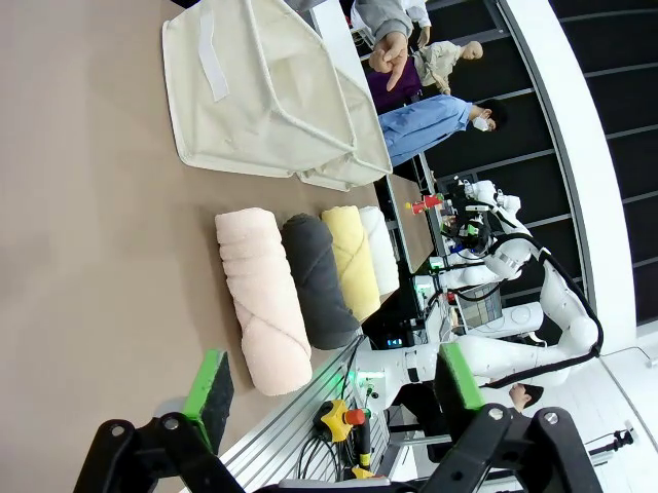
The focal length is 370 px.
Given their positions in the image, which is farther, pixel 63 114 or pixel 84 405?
pixel 63 114

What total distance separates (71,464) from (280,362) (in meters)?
0.247

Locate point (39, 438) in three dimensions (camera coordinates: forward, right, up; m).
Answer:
(0.183, -0.206, -0.132)

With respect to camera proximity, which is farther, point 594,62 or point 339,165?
point 594,62

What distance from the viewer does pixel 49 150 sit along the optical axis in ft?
0.800

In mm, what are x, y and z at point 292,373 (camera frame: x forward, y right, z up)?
(405, -41, -137)

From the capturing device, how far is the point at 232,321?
0.427 m

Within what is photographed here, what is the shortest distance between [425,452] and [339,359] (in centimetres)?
200.2

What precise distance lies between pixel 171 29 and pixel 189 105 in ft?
0.406

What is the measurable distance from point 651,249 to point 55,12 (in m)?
4.940

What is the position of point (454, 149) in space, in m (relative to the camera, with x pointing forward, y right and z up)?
(4.015, 1.448, 1.180)

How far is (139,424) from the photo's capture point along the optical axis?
270mm

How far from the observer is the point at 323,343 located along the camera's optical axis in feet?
1.808

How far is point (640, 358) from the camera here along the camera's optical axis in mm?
3012

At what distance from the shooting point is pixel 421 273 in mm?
2256

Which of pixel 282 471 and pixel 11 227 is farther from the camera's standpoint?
pixel 282 471

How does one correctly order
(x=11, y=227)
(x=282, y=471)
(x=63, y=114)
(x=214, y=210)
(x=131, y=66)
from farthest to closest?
(x=282, y=471) > (x=214, y=210) > (x=131, y=66) > (x=63, y=114) > (x=11, y=227)

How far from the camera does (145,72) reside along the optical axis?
1.200 ft

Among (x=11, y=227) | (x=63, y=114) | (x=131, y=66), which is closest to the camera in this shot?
(x=11, y=227)

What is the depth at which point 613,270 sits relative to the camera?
3378mm

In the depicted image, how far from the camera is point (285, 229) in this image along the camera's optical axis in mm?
557

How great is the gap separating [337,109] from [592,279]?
4196 millimetres

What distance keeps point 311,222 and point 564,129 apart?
159.18 inches
